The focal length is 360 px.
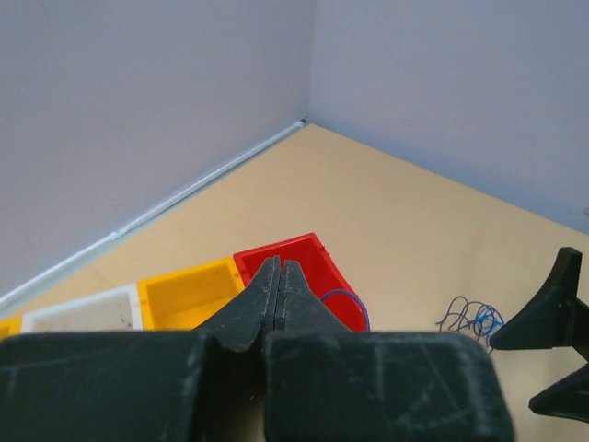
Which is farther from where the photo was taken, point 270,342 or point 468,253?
point 468,253

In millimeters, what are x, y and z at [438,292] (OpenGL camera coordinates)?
(216, -101, -548)

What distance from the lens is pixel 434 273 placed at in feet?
1.887

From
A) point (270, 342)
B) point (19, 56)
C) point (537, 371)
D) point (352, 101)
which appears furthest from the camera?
point (352, 101)

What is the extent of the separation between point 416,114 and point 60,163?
66.3 cm

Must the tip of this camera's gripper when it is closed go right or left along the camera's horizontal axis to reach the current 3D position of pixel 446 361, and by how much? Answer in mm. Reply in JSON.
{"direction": "right", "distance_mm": 20}

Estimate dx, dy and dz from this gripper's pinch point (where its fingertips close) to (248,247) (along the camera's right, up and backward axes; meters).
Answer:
(-0.075, -0.018, -0.445)

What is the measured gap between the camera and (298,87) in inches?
33.95

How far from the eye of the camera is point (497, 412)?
3.1 cm

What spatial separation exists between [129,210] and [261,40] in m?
0.402

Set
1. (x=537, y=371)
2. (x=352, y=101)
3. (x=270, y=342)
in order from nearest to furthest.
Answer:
1. (x=270, y=342)
2. (x=537, y=371)
3. (x=352, y=101)

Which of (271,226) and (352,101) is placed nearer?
(271,226)

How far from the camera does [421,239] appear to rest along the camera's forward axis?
2.063ft

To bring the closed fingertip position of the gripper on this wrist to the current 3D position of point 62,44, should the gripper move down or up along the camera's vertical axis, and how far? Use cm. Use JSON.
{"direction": "up", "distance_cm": 23.0}

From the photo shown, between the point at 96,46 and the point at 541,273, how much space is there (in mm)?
735

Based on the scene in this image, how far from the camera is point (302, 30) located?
0.772 metres

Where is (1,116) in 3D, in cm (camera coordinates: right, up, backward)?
(-33.6, 12.4, -40.5)

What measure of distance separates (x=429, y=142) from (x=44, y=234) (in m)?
0.734

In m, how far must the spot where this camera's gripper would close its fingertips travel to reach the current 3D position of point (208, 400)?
0.107

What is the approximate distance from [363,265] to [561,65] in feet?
1.504

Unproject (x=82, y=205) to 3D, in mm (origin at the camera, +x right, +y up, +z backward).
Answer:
(-324, 31, -538)

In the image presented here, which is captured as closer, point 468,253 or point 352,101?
point 468,253

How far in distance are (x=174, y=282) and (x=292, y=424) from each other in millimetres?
449

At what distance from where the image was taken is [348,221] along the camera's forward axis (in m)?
0.653

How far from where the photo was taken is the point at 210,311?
496 millimetres

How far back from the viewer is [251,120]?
774mm

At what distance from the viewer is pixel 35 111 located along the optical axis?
0.429 meters
